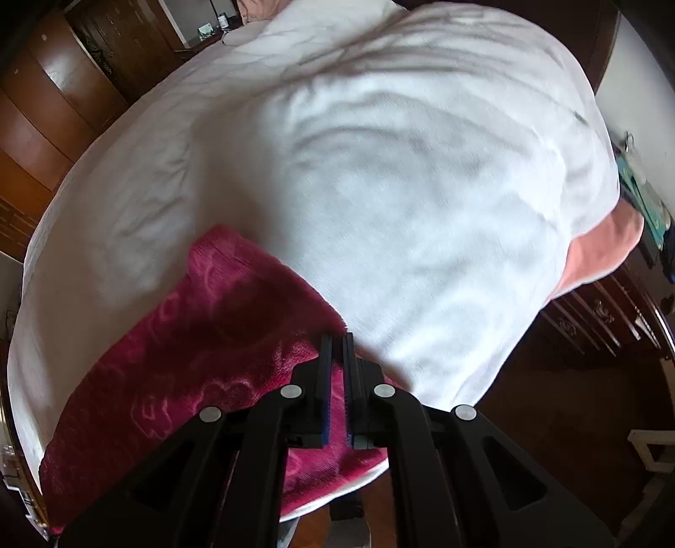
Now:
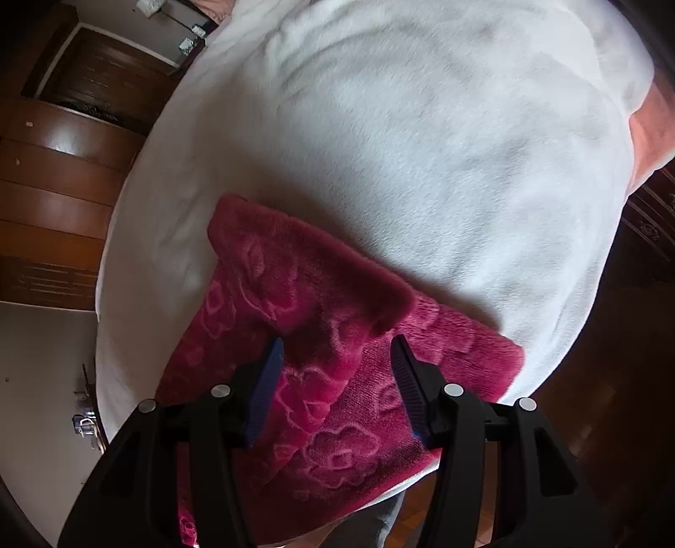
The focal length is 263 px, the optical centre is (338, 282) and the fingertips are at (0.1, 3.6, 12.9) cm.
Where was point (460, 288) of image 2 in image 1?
[386, 356]
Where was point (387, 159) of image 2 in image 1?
[361, 252]
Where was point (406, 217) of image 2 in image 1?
[361, 297]
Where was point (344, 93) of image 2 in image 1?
[345, 182]
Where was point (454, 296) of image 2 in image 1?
[380, 360]
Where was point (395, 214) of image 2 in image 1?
[353, 293]
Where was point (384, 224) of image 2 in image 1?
[342, 298]
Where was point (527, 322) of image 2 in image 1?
[432, 389]
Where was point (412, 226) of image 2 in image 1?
[363, 305]
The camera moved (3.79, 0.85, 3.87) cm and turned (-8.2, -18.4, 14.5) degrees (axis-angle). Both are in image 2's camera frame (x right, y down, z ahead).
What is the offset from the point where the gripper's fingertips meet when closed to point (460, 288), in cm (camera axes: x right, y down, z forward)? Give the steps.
Same point in image 1: (386, 356)
Lens distortion: too large to triangulate
Estimated depth ≈ 13.9 cm
Right of the camera ≈ 7.0 cm
Down from the camera ≈ 0.4 cm
From the fingertips = (right, down, depth) − fingertips = (7.0, 0.4, 13.9) − (0.1, 3.6, 12.9) = (6.9, -3.2, 1.0) cm
If I closed now, would that point be between the fingertips? no
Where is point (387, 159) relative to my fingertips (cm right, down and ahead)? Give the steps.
Same point in image 1: (361, 252)
Lens distortion: too large to triangulate
Estimated depth ≈ 13.4 cm
Right of the camera ≈ 2.8 cm
Down from the camera ≈ -6.9 cm
From the fingertips = (right, down, depth) − fingertips = (2.8, -6.9, 13.4) − (0.1, 3.6, 12.9) = (2.7, -10.5, 0.5) cm
If I closed now, would that point be between the fingertips? no
